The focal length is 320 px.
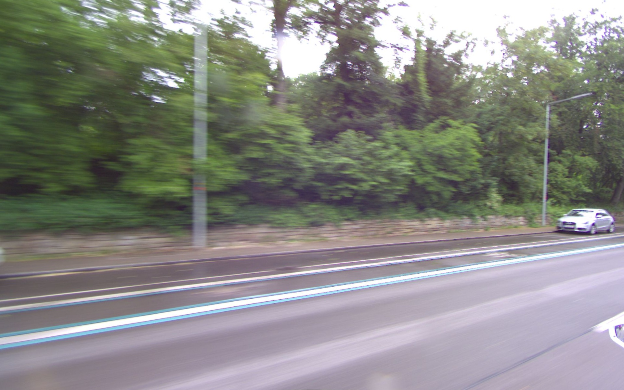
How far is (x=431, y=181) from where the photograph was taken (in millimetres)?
16210

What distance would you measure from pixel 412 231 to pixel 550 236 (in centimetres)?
632

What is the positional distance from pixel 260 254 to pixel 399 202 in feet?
29.1

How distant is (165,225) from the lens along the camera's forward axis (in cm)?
1037

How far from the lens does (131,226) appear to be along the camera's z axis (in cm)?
996

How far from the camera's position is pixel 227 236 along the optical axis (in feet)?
37.3

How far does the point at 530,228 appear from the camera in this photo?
61.0ft

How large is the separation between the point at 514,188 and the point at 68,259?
25.6m

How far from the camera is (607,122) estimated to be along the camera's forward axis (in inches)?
1000

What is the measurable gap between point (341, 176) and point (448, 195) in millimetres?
9522

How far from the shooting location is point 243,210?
11.7 metres

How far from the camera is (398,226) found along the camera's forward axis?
15751 millimetres

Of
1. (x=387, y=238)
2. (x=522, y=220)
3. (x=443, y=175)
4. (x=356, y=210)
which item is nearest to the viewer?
(x=387, y=238)

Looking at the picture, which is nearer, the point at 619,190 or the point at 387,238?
the point at 387,238

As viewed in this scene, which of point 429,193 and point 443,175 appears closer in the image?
point 443,175

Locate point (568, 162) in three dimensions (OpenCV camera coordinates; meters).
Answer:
(21.15, -2.81, 26.62)

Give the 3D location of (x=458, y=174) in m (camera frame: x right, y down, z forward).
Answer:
(7.56, -1.16, 16.81)

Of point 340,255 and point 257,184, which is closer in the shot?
point 340,255

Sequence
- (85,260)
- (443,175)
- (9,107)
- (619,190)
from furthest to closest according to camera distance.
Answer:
(619,190), (443,175), (9,107), (85,260)

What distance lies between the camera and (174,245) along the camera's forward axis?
34.2 feet

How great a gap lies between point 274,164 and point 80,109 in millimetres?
6593

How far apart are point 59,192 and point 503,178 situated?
24.9m

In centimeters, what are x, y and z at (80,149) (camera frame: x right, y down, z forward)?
(-727, -144, 996)
